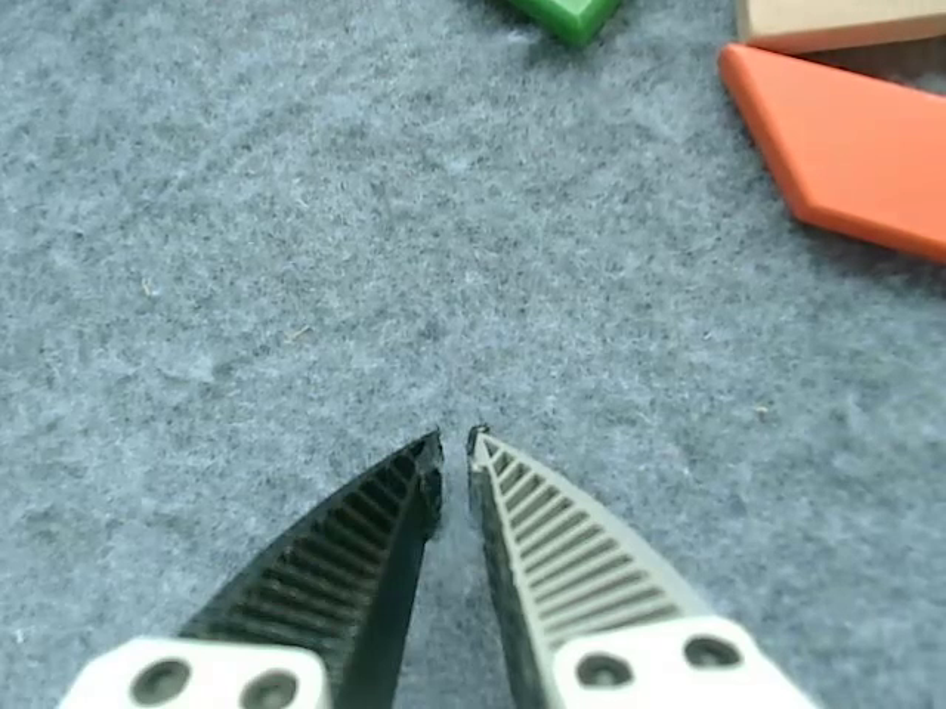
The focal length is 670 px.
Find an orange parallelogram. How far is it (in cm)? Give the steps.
Pixel: (852, 144)
Edge pixels: (815, 224), (855, 74)
Size in the image = sqrt((855 - 815)^2 + (224 - 74)^2) = 155 px
Actual size: about 2.6 cm
Depth = focal length * actual size / size in the image = 670 * 2.6 / 155 = 11.2 cm
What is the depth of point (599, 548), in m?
0.093
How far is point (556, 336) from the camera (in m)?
0.129
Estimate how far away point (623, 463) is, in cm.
12.6
